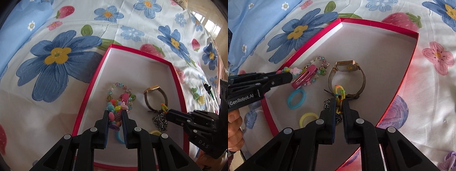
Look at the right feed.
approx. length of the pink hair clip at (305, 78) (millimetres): 59
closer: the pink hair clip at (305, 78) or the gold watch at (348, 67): gold watch
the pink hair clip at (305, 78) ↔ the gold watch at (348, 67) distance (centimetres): 8.3
